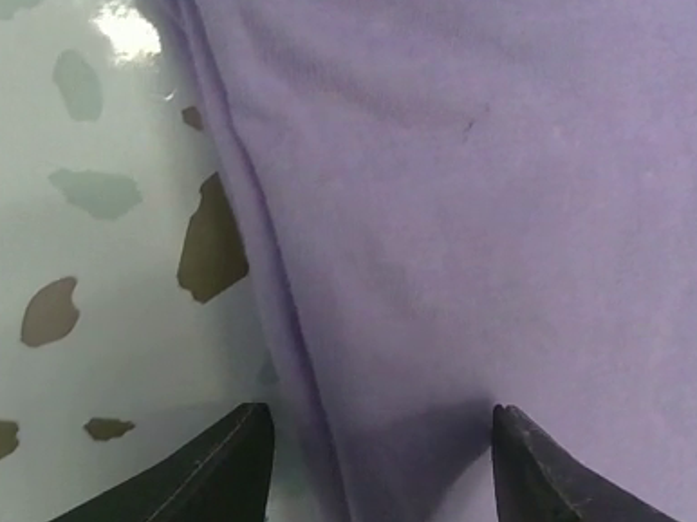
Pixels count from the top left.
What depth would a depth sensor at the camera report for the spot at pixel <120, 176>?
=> It's roughly 0.13 m from the lens.
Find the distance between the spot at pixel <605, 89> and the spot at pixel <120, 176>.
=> My estimate is 0.10 m.
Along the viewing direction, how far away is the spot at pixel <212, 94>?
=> Maybe 0.12 m.
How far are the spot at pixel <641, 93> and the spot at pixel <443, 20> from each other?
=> Approximately 0.05 m.
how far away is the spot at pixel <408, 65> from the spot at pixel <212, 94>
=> That's roughly 0.03 m.
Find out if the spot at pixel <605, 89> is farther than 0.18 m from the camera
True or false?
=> false
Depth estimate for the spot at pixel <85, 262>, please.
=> It's 0.13 m away.
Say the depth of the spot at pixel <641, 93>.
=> The spot at pixel <641, 93> sits about 0.14 m away.
